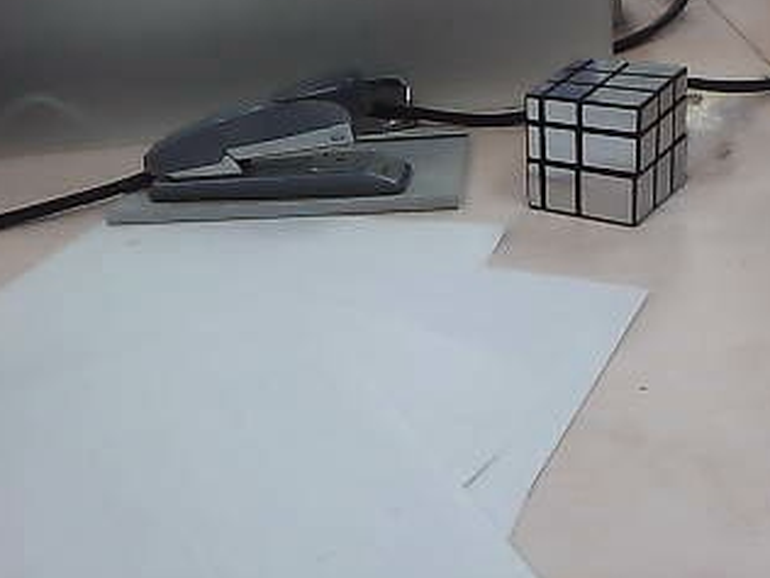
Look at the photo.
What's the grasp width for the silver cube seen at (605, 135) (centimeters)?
7.6 centimeters.
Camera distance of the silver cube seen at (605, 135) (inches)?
19.6 inches.
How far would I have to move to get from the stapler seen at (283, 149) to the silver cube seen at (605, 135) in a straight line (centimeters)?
16.7 centimeters.
